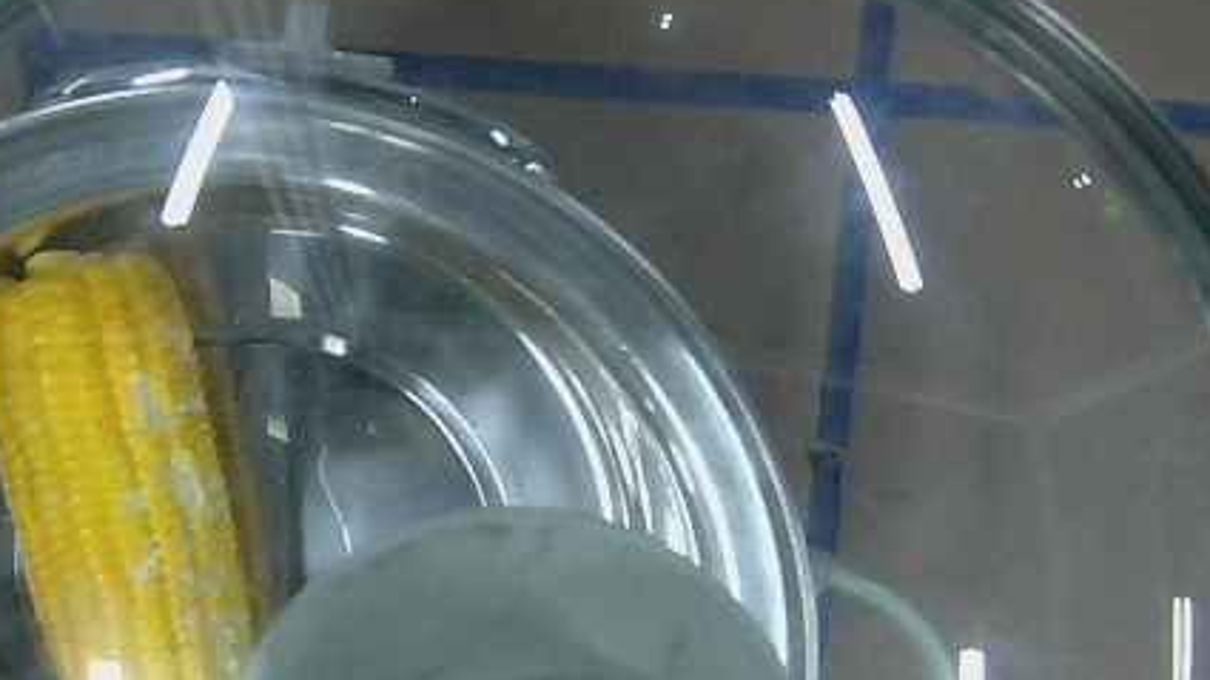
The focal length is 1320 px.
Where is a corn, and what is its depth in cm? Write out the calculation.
Position in the image: (83, 345)
Endpoints: (41, 626), (243, 577)
Apparent size = √((243 - 41)² + (626 - 577)²) = 208 px
True size ≈ 4.7 cm
Depth = focal length × true size / apparent size = 1320 × 4.7 / 208 = 29.8 cm
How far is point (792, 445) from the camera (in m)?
0.400
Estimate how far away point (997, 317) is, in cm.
39.7
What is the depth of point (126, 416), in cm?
29.7
